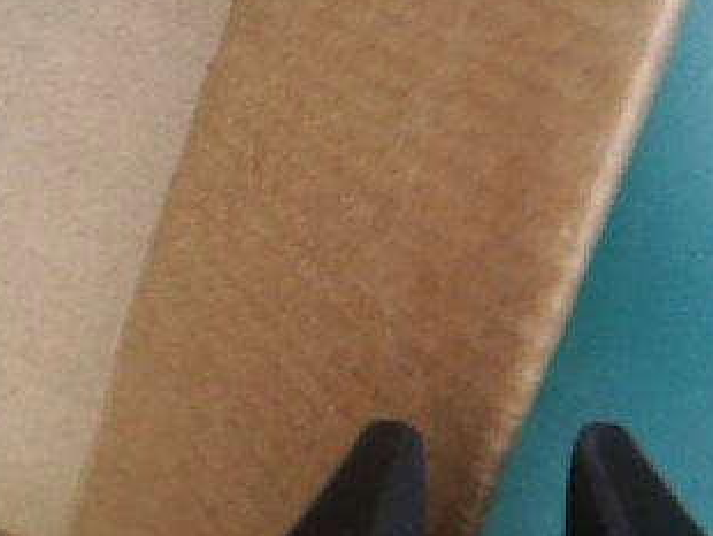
> Find the distance between the surface at (28, 468) and the camera. Answer in centimetres. A rough figure will do. Format: JSON
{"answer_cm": 25}
> Find the distance between the surface at (647, 371) and the camera. Answer in centimetres. A rough figure will do. Format: JSON
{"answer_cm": 22}
> Find the distance between the surface at (17, 65) and the camera. Answer in centimetres. A rough figure will do. Format: JSON
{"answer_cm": 25}
> Find the distance between the surface at (70, 44) and the camera. Answer in centimetres. A rough figure will do. Format: JSON
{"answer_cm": 24}
> Find the distance between the surface at (626, 33) and the camera. Answer in centimetres. A rough figure will do. Format: JSON
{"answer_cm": 12}
> Find the distance between the surface at (543, 424) and the camera. Answer in centimetres. A rough figure will do. Format: JSON
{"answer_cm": 23}
> Range to the surface at (661, 233), in centimetres? A rough figure will do. Format: JSON
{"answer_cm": 22}
